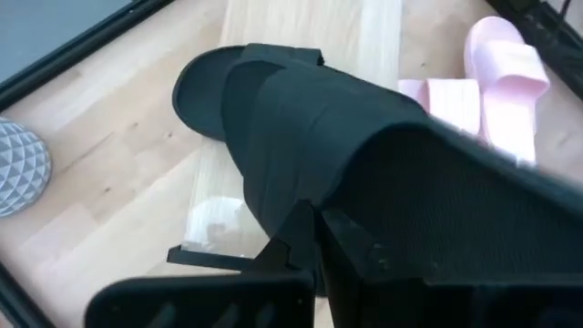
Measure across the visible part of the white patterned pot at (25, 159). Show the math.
Real size ≈ 10.1 cm
Edge pixels: (25, 128), (25, 208)
Size in the image = 208 - 128 = 80 px
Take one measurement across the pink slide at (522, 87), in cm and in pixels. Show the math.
Real size ≈ 9.9 cm
Edge pixels: (481, 97), (548, 82)
Size in the image = √((548 - 481)² + (97 - 82)²) = 69 px
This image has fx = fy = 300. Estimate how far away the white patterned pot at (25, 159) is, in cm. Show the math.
Depth = focal length × real size / size in the image = 300 × 10.1 / 80 = 37.9 cm
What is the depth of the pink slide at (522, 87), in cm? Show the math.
Depth = focal length × real size / size in the image = 300 × 9.9 / 69 = 43.0 cm
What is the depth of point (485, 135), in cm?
42.4
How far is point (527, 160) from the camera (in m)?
0.43
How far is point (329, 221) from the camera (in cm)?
8.7
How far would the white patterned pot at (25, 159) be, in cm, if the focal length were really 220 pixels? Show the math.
Depth = focal length × real size / size in the image = 220 × 10.1 / 80 = 27.8 cm
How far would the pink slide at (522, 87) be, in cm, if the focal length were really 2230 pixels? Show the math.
Depth = focal length × real size / size in the image = 2230 × 9.9 / 69 = 320.0 cm
